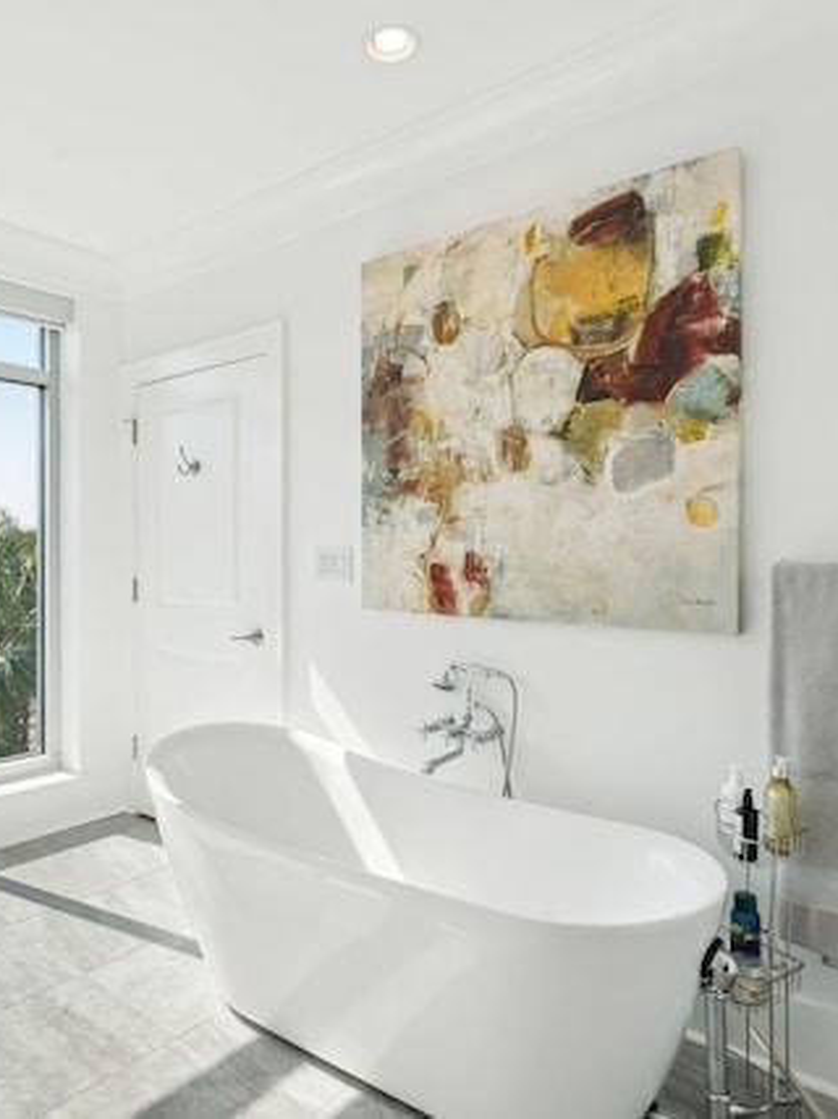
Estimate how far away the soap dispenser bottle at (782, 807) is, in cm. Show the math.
Edge pixels: (780, 756), (779, 858)
Actual size: about 21.6 cm
Apparent size = sqrt((780 - 779)^2 + (858 - 756)^2) = 102 px
Focal length: about 800 px
Distance = focal length * actual size / apparent size = 800 * 21.6 / 102 = 169.4 cm
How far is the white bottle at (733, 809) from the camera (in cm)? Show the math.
Edge pixels: (735, 768), (741, 862)
Actual size: about 21.1 cm
Apparent size = sqrt((741 - 735)^2 + (862 - 768)^2) = 94 px
Distance = focal length * actual size / apparent size = 800 * 21.1 / 94 = 179.6 cm
